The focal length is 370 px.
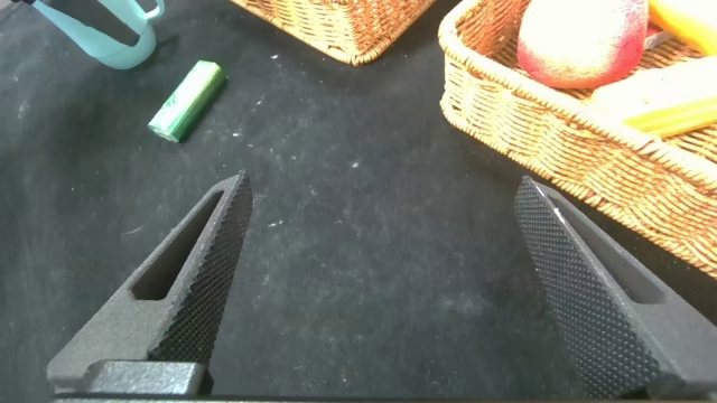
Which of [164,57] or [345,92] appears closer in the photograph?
[345,92]

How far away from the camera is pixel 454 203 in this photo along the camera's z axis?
0.800 ft

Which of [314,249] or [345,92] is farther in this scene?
[345,92]

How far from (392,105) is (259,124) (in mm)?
117

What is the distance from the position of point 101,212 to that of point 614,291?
360 millimetres

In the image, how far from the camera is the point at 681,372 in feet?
0.215

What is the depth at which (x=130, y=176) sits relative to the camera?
0.323 metres

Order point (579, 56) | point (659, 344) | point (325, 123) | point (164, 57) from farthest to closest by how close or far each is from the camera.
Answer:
point (164, 57) → point (325, 123) → point (579, 56) → point (659, 344)

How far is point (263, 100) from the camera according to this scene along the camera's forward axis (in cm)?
33.0

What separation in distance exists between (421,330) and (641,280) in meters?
0.142

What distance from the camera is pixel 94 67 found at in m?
0.415

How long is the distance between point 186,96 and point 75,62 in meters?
0.220

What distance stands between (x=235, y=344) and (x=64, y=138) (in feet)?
0.993

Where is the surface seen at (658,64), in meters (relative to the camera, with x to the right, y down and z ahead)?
(0.209, -0.097, 0.249)

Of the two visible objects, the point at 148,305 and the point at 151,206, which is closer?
the point at 148,305

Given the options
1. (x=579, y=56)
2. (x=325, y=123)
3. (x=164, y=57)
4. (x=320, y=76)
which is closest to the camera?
(x=579, y=56)

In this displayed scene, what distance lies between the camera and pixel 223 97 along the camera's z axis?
0.344 meters

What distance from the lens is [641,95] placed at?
0.201m

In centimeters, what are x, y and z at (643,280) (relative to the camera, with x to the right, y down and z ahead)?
(6.7, 1.8, 8.4)

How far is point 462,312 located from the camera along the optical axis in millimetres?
212

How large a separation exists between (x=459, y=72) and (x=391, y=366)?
0.187 meters

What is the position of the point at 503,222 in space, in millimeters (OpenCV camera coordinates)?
(93, 11, 230)

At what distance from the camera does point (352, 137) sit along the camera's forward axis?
11.36 inches
